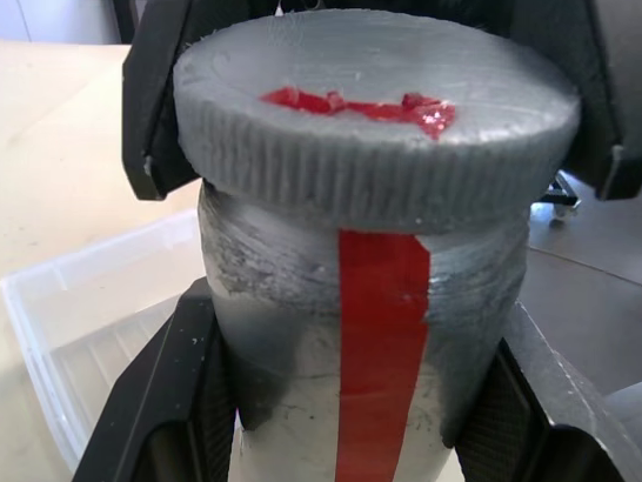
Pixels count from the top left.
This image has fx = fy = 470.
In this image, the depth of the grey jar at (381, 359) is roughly 5.7 centimeters.
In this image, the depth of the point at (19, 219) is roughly 30.7 centimeters.
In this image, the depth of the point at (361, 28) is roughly 6.9 centimeters.
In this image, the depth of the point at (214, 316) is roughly 7.1 centimeters.
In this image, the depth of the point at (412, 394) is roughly 6.1 centimeters.
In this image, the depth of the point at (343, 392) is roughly 6.0 centimeters.
